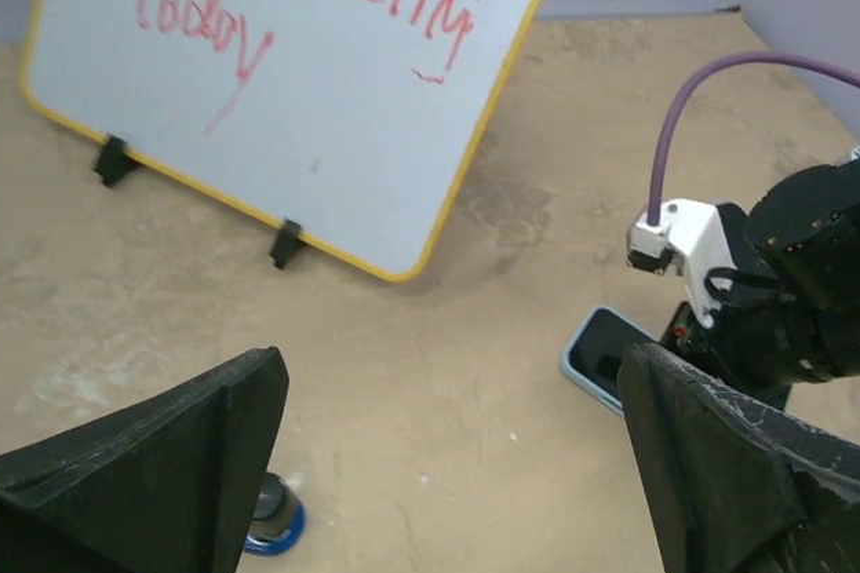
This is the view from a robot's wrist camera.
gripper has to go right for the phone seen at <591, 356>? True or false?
True
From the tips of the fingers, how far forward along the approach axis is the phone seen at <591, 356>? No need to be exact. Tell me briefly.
About 18 centimeters.
